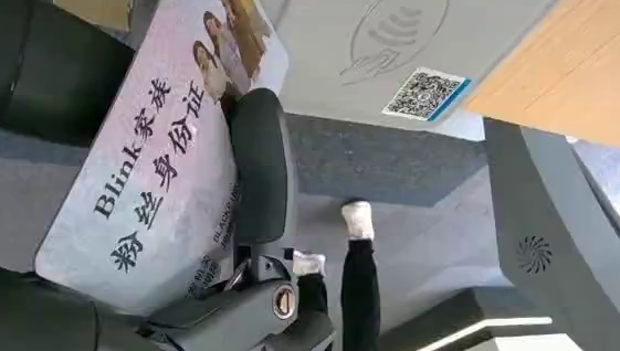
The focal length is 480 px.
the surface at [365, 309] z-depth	1.75 m
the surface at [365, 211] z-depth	1.89 m
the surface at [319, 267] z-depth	2.19 m
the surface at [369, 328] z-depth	1.72 m
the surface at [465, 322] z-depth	3.22 m
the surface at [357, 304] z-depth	1.76 m
